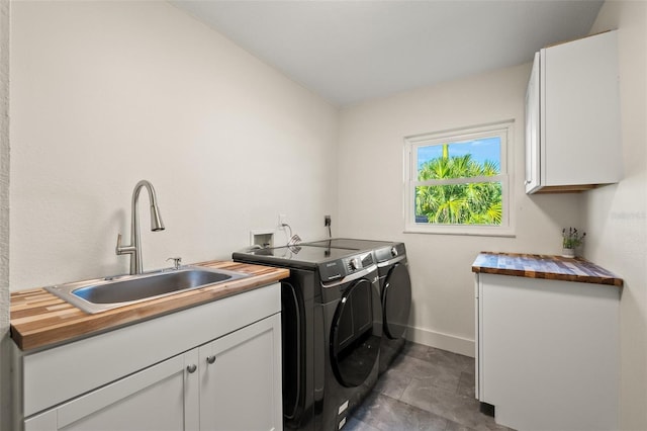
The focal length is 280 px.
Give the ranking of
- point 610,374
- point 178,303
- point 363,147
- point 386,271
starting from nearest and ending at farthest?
point 178,303
point 610,374
point 386,271
point 363,147

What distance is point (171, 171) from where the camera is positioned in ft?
5.14

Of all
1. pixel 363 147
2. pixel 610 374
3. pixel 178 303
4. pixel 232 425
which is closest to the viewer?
pixel 178 303

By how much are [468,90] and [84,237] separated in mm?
2855

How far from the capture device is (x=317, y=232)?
2760 millimetres

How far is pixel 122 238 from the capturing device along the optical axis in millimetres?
1350

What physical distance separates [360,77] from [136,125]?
1.78 meters

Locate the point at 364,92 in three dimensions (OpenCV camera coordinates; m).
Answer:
(0.40, -1.21, 2.71)

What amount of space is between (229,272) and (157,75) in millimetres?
1151

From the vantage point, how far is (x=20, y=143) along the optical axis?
1072 mm

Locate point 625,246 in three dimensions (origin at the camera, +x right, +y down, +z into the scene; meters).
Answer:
(1.40, 0.14, 1.28)

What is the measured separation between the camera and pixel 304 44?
76.1 inches

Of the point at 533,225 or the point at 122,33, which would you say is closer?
the point at 122,33

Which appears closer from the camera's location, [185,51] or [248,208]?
[185,51]

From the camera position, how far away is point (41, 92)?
1123 millimetres

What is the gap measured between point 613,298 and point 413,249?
1.39 m

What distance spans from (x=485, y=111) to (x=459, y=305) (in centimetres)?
167

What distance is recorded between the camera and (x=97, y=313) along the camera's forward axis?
81 centimetres

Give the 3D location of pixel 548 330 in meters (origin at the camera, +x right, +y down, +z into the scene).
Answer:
(1.22, 0.62, 1.50)

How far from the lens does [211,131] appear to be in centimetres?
178

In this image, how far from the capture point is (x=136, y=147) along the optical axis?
142cm

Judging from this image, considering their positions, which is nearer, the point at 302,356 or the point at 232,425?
the point at 232,425

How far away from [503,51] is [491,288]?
170 centimetres
